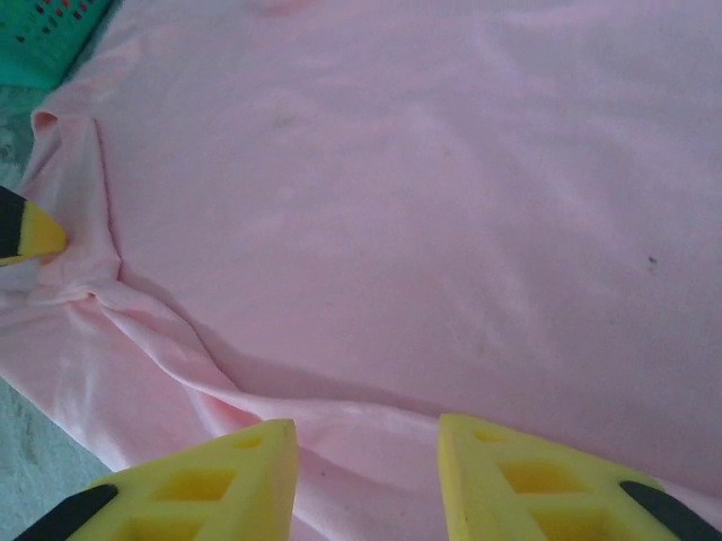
Query: Vertical misalignment, gripper frame, to the pink cloth at column 357, row 219: how much and which way? Use inches.
Result: 0.1 inches up
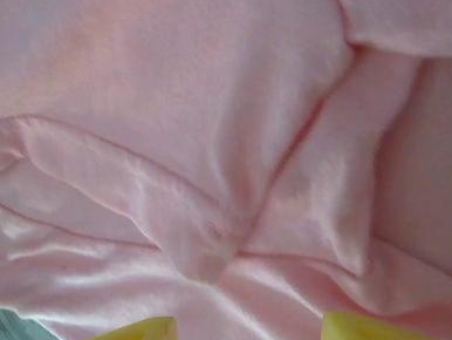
Query: Vertical misalignment, gripper frame, to the pink cloth at column 239, row 108: how much and which way?
Options: 1.3 inches up | 1.3 inches down
Result: 1.3 inches up
